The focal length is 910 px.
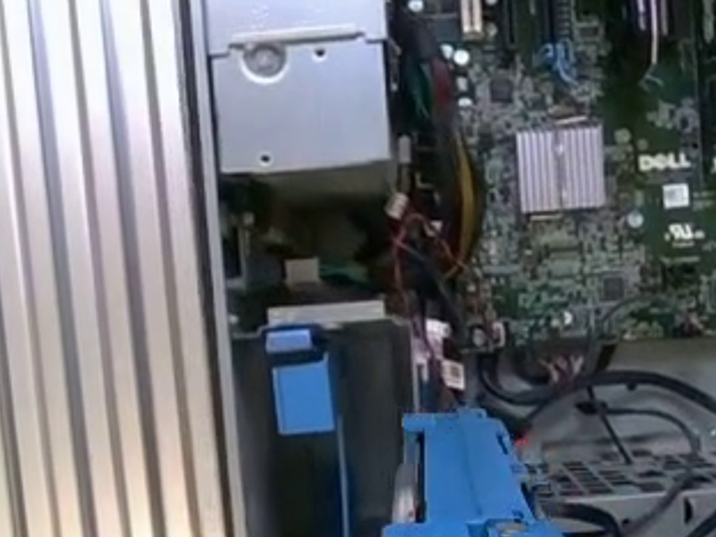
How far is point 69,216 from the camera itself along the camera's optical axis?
0.516 meters

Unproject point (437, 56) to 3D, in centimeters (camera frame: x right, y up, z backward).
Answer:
(4.0, 10.6, -46.7)

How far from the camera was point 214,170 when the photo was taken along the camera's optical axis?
0.339 meters

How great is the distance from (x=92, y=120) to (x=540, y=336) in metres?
0.273

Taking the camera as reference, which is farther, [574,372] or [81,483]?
[81,483]

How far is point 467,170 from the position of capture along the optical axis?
417mm

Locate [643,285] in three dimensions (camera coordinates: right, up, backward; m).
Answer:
(0.151, -0.009, -0.477)

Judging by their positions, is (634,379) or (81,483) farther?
(81,483)

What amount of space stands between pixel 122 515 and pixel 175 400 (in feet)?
0.238

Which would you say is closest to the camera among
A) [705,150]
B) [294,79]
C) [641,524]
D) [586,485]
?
[294,79]

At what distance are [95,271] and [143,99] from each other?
99 mm

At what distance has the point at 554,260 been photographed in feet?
1.572

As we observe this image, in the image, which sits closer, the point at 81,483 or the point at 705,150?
the point at 705,150

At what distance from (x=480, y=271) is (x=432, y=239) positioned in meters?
0.068

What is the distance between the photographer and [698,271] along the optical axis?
47.5 cm

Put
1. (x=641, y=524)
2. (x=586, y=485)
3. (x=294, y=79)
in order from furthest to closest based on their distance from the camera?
(x=586, y=485)
(x=641, y=524)
(x=294, y=79)

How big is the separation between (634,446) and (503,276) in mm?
118

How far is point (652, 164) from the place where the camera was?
1.564 ft

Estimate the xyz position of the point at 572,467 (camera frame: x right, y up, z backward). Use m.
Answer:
(0.113, -0.105, -0.469)

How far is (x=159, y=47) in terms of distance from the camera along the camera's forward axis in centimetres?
51.7

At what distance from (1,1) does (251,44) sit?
0.250 m

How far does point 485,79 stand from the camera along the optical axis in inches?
19.06

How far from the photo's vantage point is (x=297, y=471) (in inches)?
15.76
